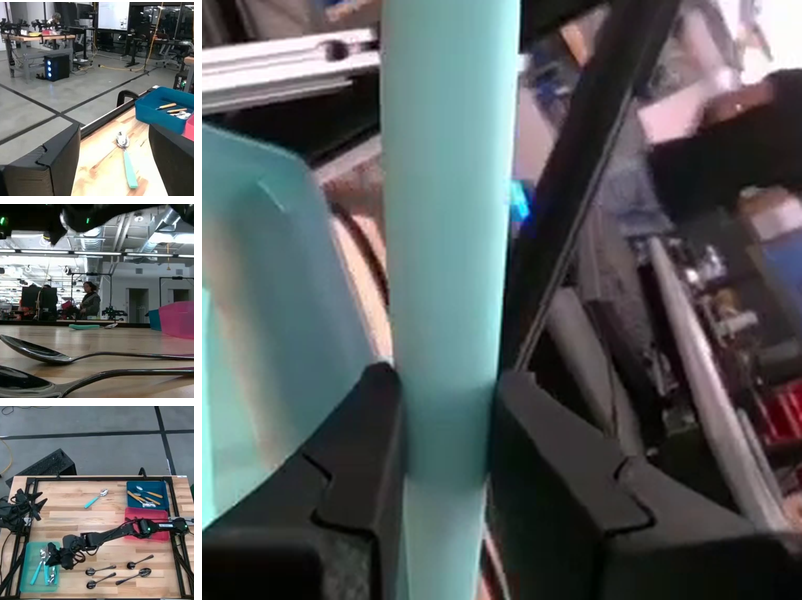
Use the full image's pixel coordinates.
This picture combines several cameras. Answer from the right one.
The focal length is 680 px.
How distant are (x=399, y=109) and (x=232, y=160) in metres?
0.191

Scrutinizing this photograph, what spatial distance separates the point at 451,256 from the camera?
8.4cm

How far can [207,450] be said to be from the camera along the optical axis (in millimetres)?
234

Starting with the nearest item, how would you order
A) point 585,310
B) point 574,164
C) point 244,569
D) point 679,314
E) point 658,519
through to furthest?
point 244,569 < point 658,519 < point 574,164 < point 585,310 < point 679,314

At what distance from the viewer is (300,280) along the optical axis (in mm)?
278

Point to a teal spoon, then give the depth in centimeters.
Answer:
[449,176], 7.9 centimeters

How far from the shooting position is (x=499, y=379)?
0.331 ft

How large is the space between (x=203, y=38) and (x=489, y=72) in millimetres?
319

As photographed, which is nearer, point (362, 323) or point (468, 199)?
point (468, 199)

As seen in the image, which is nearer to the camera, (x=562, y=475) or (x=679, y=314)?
(x=562, y=475)

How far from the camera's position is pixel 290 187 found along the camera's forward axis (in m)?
0.270

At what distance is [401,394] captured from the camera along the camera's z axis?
0.305ft

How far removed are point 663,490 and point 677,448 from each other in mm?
629

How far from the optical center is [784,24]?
372.4cm

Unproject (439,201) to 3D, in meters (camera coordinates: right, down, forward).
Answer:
(-0.008, -0.012, 0.080)

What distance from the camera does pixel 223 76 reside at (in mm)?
253

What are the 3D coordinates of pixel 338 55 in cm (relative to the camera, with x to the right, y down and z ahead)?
(-6.9, -10.4, 27.8)

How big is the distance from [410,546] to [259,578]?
7.8 cm
